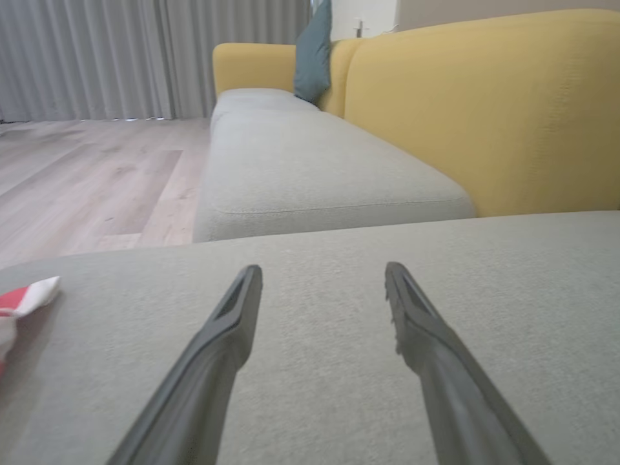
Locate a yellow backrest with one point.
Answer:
[508, 97]

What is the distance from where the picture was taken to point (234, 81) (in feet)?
8.449

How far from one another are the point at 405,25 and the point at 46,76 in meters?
3.286

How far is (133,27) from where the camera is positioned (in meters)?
2.950

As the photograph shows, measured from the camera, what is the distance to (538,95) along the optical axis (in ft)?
1.777

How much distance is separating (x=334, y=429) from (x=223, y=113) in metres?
1.587

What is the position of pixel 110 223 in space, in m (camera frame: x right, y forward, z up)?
(-0.765, 1.224, 0.035)

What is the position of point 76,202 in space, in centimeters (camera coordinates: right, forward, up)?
(-102.0, 139.6, 13.1)

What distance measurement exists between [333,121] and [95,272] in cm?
111.4

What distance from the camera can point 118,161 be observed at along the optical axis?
1.940m

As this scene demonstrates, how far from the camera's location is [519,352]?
0.212 meters

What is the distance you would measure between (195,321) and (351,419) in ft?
0.454

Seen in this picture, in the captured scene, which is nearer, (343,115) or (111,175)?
(343,115)

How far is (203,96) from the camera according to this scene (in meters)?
3.361

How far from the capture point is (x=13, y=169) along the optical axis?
70.15 inches

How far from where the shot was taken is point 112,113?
3.225 meters

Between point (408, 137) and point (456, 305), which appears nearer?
point (456, 305)

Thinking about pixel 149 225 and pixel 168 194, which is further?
pixel 168 194
